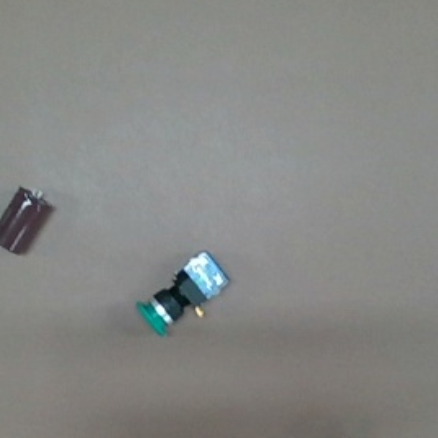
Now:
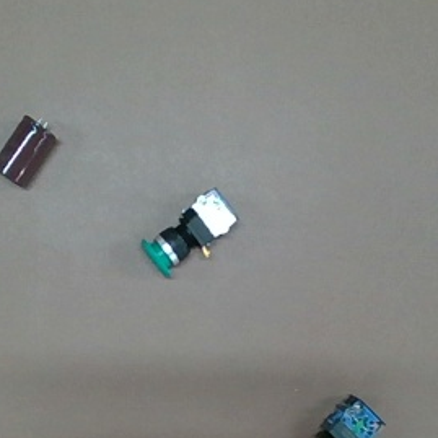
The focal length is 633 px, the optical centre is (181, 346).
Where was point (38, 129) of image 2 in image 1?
[32, 200]
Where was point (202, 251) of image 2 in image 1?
[195, 311]
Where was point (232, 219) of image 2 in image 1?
[222, 280]
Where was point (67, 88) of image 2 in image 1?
[59, 157]
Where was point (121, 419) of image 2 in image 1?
out of view
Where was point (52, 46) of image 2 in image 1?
[44, 117]
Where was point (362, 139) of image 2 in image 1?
[349, 195]
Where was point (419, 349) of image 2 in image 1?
[410, 396]
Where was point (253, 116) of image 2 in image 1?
[241, 177]
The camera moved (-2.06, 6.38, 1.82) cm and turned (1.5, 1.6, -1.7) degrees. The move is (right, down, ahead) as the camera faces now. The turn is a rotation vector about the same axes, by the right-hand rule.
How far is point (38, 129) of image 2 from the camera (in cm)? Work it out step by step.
In image 1: (32, 200)
Lens distortion: small
Without the rotation = (32, 200) rotated by (-1.5, -1.6, 1.7) degrees = (18, 212)
Shift in y = 212 - 129 = 83 px
Pixels from centre = 212 - 346 = -134 px
Depth = (focal length * move down - pixels from centre * move ahead) / shift = (633 * 6.38 - (-134) * 1.82) / 83 = (4038.54 - (-243.88)) / 83 = 4282.42 / 83 = 51.6 cm
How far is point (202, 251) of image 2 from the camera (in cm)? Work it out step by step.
In image 1: (195, 311)
Lens distortion: small
Without the rotation = (195, 311) rotated by (-1.5, -1.6, 1.7) degrees = (178, 328)
Shift in y = 328 - 251 = 77 px
Pixels from centre = 328 - 346 = -18 px
Depth = (focal length * move down - pixels from centre * move ahead) / shift = (633 * 6.38 - (-18) * 1.82) / 77 = (4038.54 - (-32.76)) / 77 = 4071.3 / 77 = 52.9 cm
